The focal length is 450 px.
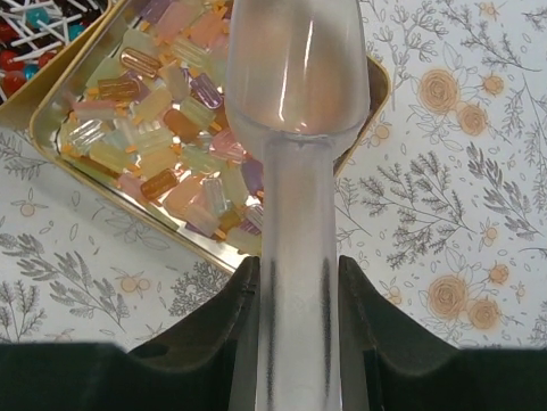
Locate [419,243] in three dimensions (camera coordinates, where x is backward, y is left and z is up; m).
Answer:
(-0.381, -0.127, -0.033)

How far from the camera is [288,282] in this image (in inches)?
5.04

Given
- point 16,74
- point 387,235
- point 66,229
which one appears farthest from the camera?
point 387,235

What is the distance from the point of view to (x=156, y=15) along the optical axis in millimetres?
335

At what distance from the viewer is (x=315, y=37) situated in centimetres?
15.1

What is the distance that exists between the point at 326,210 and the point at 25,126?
277mm

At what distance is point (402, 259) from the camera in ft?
1.244

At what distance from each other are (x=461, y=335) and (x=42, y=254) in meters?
0.350

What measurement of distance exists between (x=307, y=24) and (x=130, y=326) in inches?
10.82

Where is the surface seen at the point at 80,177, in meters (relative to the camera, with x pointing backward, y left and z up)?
(-0.317, 0.132, 0.019)

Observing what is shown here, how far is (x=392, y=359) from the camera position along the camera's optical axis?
67 mm

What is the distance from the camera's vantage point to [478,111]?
0.390 meters

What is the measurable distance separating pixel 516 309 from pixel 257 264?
35.8cm

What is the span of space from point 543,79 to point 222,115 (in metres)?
0.302

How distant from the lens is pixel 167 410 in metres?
0.051

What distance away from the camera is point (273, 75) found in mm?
150

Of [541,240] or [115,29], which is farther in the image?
[541,240]

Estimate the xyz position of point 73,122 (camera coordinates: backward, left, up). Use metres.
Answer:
(-0.326, 0.141, 0.059)

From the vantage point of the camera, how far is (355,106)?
154 millimetres

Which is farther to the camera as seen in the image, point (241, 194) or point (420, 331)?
point (241, 194)

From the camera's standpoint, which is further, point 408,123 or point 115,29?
point 408,123

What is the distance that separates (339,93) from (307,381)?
92 millimetres

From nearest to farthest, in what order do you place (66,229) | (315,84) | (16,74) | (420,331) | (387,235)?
(420,331), (315,84), (16,74), (66,229), (387,235)
